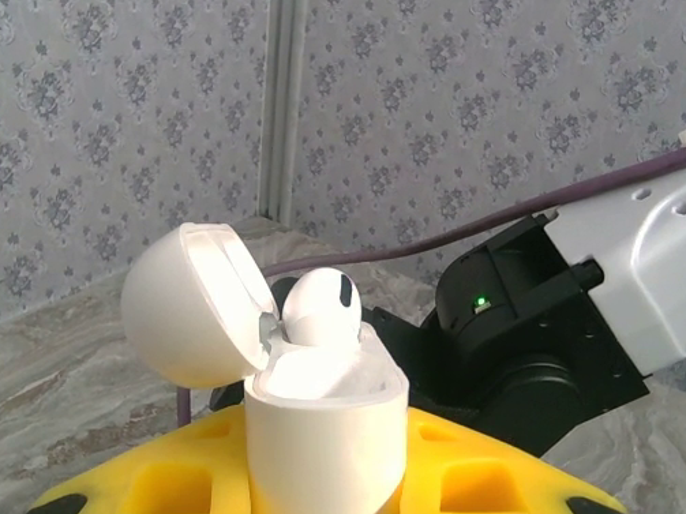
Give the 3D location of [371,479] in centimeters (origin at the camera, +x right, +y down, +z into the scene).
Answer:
(0.3, 2.5, 6.1)

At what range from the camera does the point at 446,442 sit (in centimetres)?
7.5

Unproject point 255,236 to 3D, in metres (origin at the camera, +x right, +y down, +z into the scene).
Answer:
(-0.133, -0.031, 0.805)

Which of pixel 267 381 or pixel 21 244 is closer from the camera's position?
pixel 267 381

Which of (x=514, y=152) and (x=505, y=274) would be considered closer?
(x=505, y=274)

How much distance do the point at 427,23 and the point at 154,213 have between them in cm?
44.0

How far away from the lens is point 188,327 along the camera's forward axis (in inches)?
2.73

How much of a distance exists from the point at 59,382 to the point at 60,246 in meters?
0.187

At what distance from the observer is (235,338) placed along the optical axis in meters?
0.068

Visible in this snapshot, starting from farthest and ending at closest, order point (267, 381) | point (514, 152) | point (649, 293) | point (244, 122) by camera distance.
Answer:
point (244, 122) > point (514, 152) > point (649, 293) > point (267, 381)

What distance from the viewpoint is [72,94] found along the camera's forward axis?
0.554 m

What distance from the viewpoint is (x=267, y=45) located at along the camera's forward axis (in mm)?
788

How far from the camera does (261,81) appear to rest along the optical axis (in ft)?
2.641

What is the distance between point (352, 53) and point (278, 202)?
0.908 feet

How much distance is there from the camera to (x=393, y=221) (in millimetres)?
814

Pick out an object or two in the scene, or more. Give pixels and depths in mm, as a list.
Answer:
- white charging case [323,457]: 59 mm

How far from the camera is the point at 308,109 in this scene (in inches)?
32.62

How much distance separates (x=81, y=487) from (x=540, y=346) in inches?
6.43
